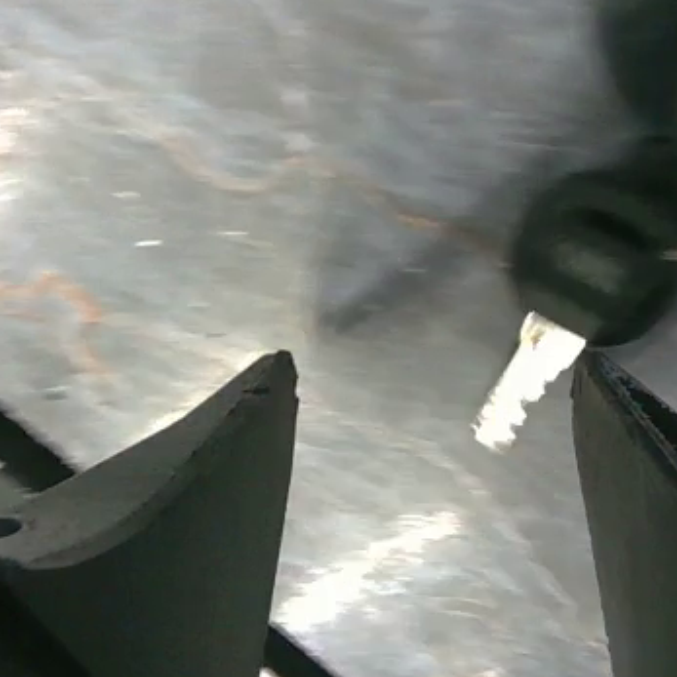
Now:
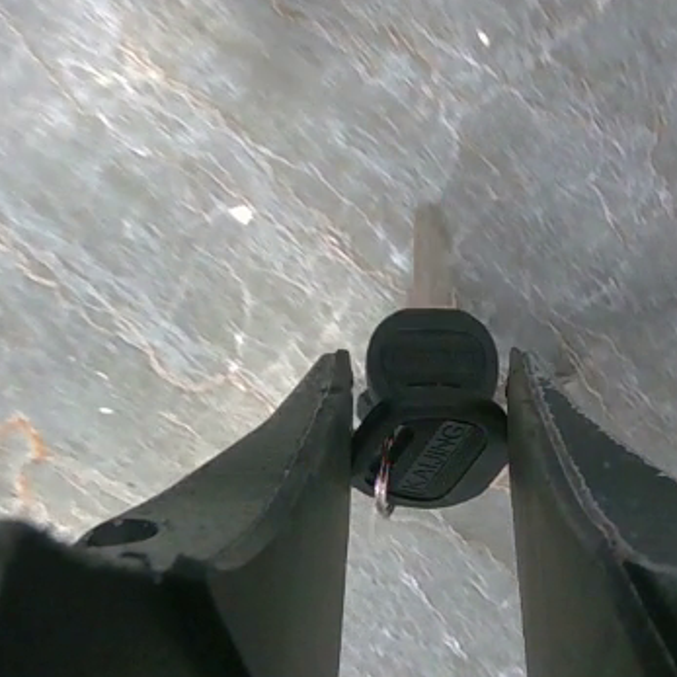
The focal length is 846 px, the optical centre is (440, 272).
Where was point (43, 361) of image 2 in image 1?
[45, 192]
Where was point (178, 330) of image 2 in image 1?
[202, 105]
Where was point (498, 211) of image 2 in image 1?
out of view
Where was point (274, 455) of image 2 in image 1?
on the gripper
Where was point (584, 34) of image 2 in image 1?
out of view
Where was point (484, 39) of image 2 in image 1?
out of view
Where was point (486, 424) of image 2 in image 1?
moved
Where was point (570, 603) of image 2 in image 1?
on the gripper
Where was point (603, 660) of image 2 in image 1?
on the gripper
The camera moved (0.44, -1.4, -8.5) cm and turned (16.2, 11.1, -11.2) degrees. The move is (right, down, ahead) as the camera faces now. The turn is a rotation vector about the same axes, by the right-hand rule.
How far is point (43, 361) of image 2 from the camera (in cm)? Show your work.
Match in image 1: (45, 192)
Lens distortion: small
With the camera's turn undone = (45, 192) rotated by (-16.2, -11.1, 11.2) degrees = (-175, 335)
Shift in x = -175 - 43 = -218 px
Pixels from centre = -175 - 440 = -615 px
Depth = (focal length × move right - pixels from centre × move ahead) / shift = (846 × 0.44 - (-615) × (-8.5)) / (-218) = (372.24 - 5227.5) / (-218) = -4855.26 / (-218) = 22.3 cm
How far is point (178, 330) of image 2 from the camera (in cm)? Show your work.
Match in image 1: (202, 105)
Lens distortion: small
With the camera's turn undone = (202, 105) rotated by (-16.2, -11.1, 11.2) degrees = (37, 281)
Shift in x = 37 - 178 = -141 px
Pixels from centre = 37 - 440 = -403 px
Depth = (focal length × move right - pixels from centre × move ahead) / shift = (846 × 0.44 - (-403) × (-8.5)) / (-141) = (372.24 - 3425.5) / (-141) = -3053.26 / (-141) = 21.7 cm
